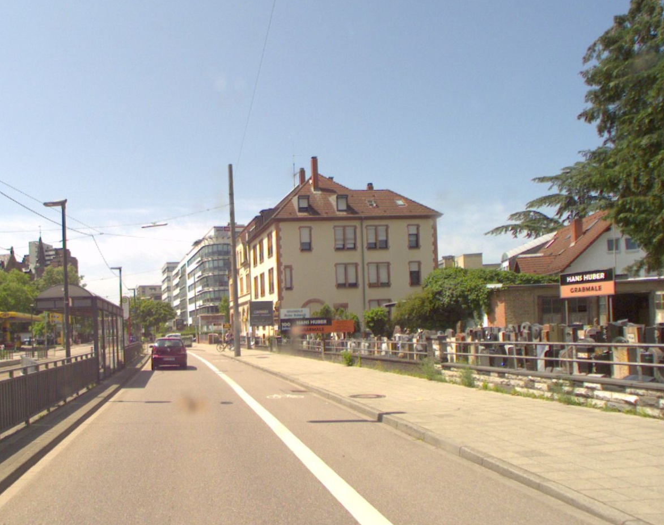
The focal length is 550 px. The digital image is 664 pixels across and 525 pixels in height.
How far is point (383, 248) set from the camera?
174ft

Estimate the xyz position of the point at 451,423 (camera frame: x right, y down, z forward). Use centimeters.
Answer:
(172, 245, 898)

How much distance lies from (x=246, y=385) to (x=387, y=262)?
123ft

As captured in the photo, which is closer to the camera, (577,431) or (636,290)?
(577,431)

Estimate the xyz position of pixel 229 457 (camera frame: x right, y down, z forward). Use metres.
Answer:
(-1.29, 2.41, 6.66)

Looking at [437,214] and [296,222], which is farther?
[437,214]

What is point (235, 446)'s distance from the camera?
24.1ft

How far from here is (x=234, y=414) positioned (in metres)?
10.3

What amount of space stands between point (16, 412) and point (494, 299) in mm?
31004

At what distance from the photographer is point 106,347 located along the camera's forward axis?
16461 mm

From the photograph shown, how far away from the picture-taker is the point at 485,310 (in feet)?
116

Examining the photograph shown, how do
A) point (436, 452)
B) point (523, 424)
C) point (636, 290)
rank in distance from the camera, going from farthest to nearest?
point (636, 290) → point (523, 424) → point (436, 452)

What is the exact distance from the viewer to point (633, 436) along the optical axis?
304 inches

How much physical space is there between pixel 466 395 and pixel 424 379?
11.9ft

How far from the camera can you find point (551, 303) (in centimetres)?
3459

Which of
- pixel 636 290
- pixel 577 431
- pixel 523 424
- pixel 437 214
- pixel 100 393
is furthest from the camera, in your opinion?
pixel 437 214

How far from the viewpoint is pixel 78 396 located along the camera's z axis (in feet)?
39.0

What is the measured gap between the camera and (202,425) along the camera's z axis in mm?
8940

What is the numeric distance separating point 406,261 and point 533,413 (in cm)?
4399

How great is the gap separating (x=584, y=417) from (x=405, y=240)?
44889 mm

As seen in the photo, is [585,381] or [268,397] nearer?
[585,381]

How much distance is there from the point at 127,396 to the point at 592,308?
28307mm

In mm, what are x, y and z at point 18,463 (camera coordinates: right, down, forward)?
(-3515, 2224, 5397)
